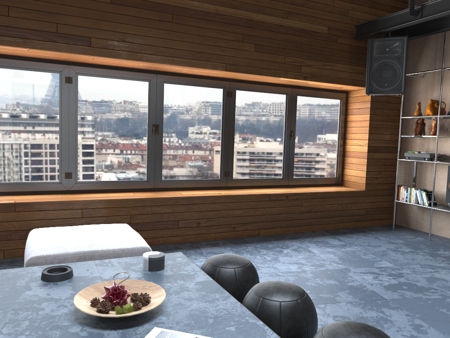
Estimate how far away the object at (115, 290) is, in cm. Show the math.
Opposite edges: (120, 272), (120, 306)
Actual size ≈ 15.2 cm
Size in pixels = 306 - 272 = 34 px
Focal length ≈ 390 px
Distance = focal length × actual size / size in pixels = 390 × 15.2 / 34 = 174.4 cm
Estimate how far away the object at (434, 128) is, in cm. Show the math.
Opposite edges: (434, 118), (433, 135)
Actual size ≈ 22.6 cm
Size in pixels = √((434 - 433)² + (135 - 118)²) = 17 px
Distance = focal length × actual size / size in pixels = 390 × 22.6 / 17 = 518.5 cm
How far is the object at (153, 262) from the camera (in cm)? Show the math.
Opposite edges: (142, 261), (164, 261)
Actual size ≈ 12.8 cm
Size in pixels = 164 - 142 = 22 px
Distance = focal length × actual size / size in pixels = 390 × 12.8 / 22 = 226.9 cm
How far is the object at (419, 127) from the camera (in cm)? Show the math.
Opposite edges: (420, 118), (419, 135)
Actual size ≈ 22.5 cm
Size in pixels = √((420 - 419)² + (135 - 118)²) = 17 px
Distance = focal length × actual size / size in pixels = 390 × 22.5 / 17 = 516.2 cm
